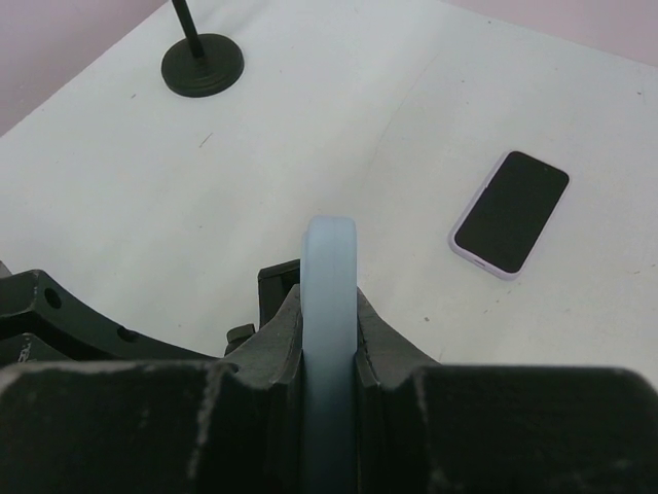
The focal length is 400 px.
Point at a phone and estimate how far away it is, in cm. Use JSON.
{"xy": [499, 228], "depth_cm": 40.5}
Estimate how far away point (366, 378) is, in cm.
7.0
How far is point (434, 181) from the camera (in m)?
0.446
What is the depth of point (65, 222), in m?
0.449
